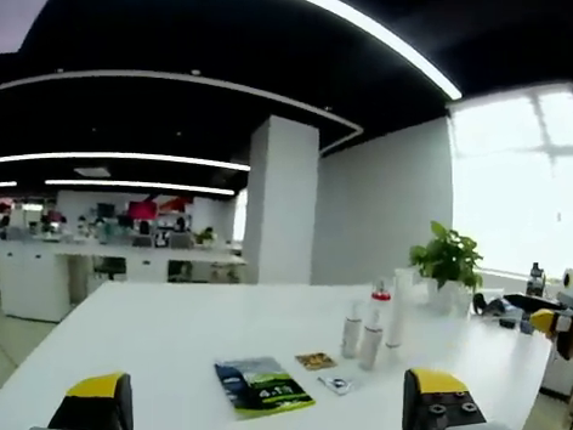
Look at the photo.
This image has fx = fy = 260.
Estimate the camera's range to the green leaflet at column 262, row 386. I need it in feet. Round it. About 1 foot
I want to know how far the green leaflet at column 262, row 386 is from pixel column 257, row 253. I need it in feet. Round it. About 8 feet
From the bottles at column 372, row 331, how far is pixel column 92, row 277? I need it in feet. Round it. About 10 feet
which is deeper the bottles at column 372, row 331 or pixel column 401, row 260 Pixel column 401, row 260
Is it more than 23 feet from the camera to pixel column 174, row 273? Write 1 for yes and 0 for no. 0
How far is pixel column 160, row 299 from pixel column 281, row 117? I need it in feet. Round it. About 9 feet
